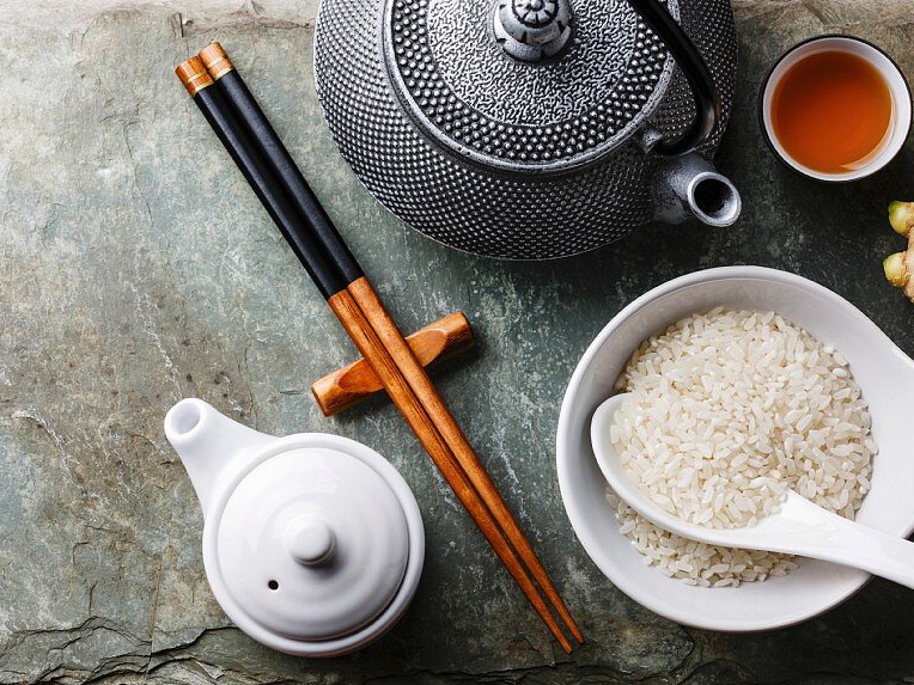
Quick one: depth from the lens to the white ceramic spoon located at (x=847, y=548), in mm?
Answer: 311 millimeters
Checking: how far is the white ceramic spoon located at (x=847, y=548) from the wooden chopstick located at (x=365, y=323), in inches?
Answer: 6.4 inches
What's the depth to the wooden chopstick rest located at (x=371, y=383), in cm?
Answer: 36.1 centimeters
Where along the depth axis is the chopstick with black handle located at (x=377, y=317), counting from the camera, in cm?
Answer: 35.7 centimeters
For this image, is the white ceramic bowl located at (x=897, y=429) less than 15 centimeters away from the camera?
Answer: nope
